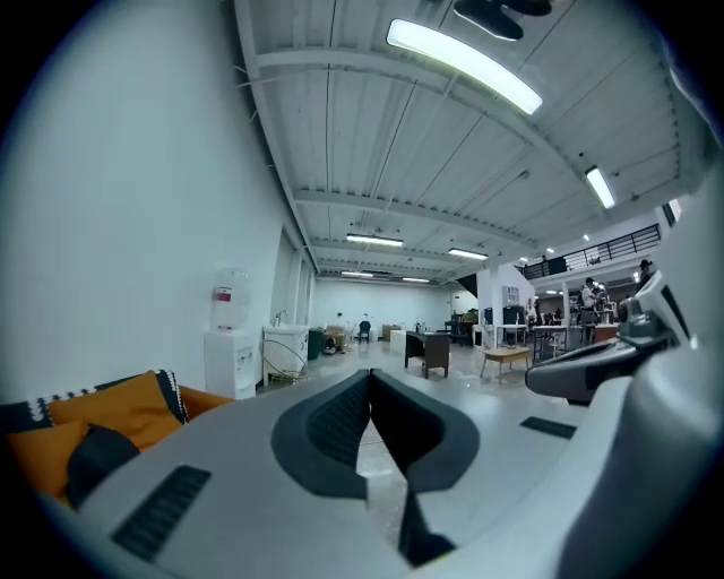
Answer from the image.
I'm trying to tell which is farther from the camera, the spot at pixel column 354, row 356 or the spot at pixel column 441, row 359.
Looks like the spot at pixel column 354, row 356.
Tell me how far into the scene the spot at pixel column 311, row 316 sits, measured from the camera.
It's roughly 459 centimetres from the lens.
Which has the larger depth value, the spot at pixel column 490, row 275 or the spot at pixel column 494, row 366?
the spot at pixel column 490, row 275
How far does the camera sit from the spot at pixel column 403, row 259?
Its depth is about 468 centimetres.
